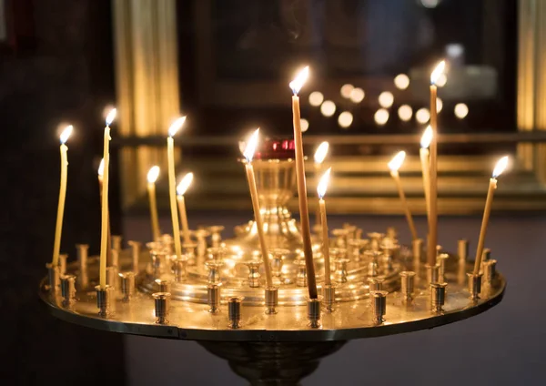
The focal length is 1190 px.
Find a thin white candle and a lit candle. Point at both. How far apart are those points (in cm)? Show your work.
Thin white candle: at (105, 201), depth ≈ 129.8 cm
Lit candle: at (302, 184), depth ≈ 117.4 cm
Difference in the image plane ≈ 21.3 cm
Depth difference = 129.8 - 117.4 = 12.4 cm
Total distance = √(difference in the image plane² + depth difference²) = √(21.3² + 12.4²) = 24.6 cm
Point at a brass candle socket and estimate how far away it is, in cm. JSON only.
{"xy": [83, 264], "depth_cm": 146.5}
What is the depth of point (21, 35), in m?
1.668
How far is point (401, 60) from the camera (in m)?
1.895
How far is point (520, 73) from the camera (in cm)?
186.7
